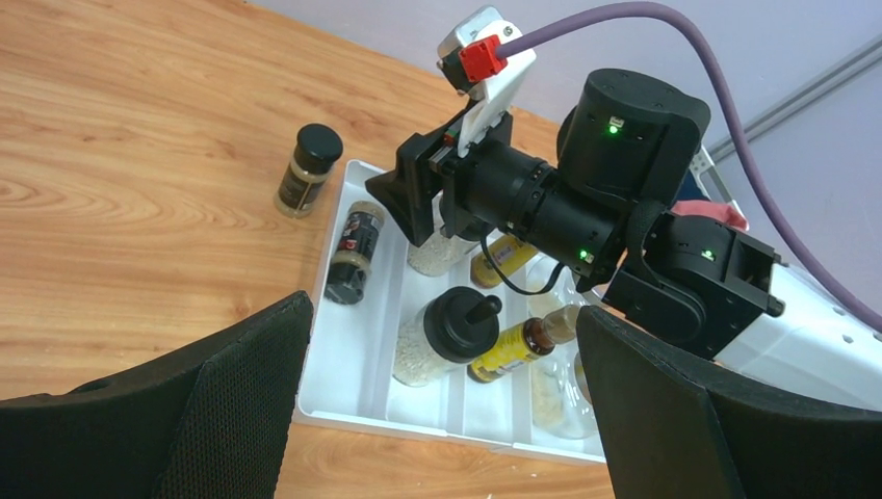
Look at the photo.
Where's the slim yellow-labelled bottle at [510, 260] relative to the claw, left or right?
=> right
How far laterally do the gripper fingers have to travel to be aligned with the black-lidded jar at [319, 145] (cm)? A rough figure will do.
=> 12 centimeters to the left, approximately.
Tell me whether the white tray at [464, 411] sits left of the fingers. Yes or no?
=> No
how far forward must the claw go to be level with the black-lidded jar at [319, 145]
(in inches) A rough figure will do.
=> 9 inches more.
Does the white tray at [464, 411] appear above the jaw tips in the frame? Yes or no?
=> No.
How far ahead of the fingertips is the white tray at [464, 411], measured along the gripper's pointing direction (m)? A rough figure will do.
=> Close to 0.08 meters.
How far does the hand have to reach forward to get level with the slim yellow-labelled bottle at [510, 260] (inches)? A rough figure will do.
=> Roughly 9 inches ahead of the tips.
